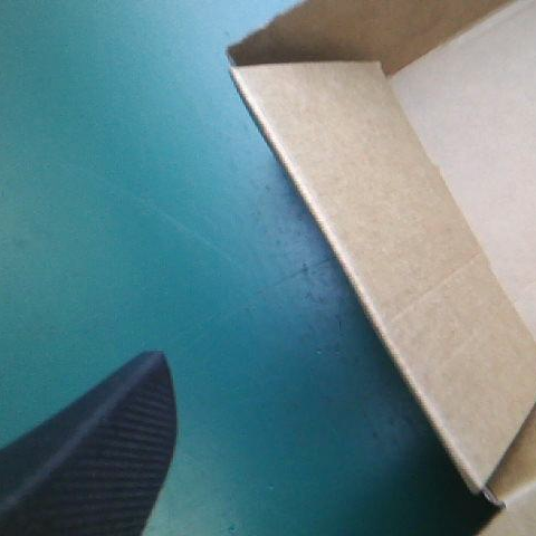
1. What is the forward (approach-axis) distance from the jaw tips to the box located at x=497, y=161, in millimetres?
204 millimetres.
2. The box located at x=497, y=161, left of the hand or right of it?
Right.
